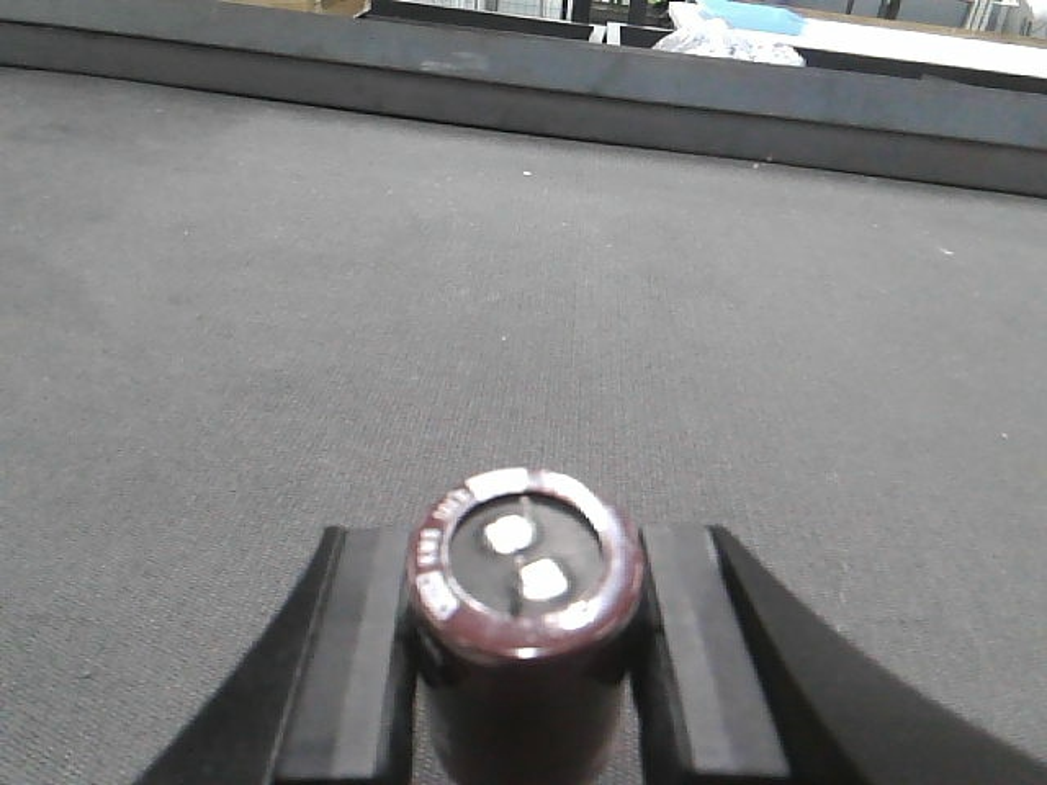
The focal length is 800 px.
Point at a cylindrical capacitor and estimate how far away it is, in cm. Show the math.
Position in the image: (525, 571)
Edge pixels: (417, 626), (627, 626)
Size in pixels = 627 - 417 = 210 px
True size ~ 2.5 cm
Depth = focal length * true size / size in pixels = 800 * 2.5 / 210 = 9.5 cm
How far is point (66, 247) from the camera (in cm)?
46.0
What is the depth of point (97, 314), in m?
0.402
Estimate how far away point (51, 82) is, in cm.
70.7
